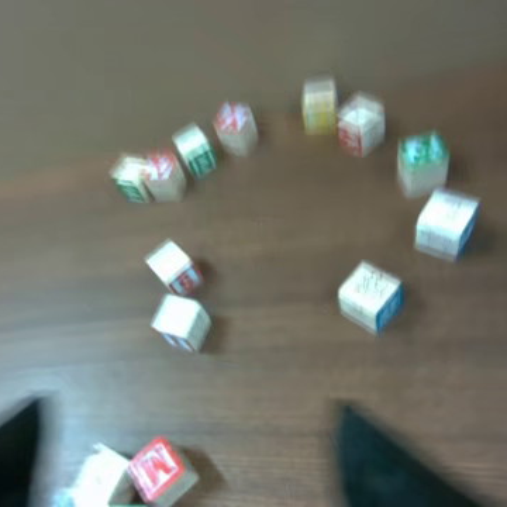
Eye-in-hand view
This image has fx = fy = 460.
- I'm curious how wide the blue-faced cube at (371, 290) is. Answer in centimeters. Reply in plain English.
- A grasp on the blue-faced cube at (371, 290) requires a jaw opening of about 4.0 cm.
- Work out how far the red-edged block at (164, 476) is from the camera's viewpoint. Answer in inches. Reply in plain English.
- The distance between the lens and the red-edged block at (164, 476) is 11.3 in.
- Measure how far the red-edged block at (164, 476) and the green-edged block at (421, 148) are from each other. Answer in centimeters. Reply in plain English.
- Between the red-edged block at (164, 476) and the green-edged block at (421, 148), the distance is 31.0 cm.
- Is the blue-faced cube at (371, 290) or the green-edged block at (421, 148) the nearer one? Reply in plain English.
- Comparing the blue-faced cube at (371, 290) with the green-edged block at (421, 148), the nearer to the camera is the blue-faced cube.
